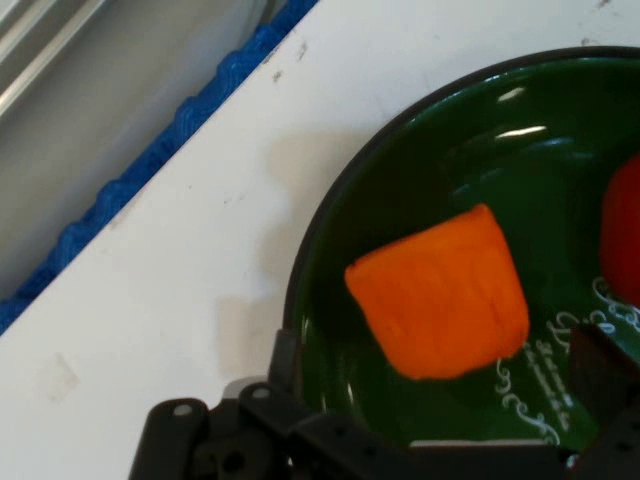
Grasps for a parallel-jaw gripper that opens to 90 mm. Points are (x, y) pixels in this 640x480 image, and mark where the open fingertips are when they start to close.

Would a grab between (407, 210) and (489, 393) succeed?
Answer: Yes

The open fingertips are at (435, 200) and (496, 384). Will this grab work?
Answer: Yes

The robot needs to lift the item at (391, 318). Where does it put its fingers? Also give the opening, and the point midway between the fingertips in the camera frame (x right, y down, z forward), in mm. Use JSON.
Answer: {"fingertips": [[352, 343], [544, 255]], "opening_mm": 79, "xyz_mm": [47, 23, 229]}

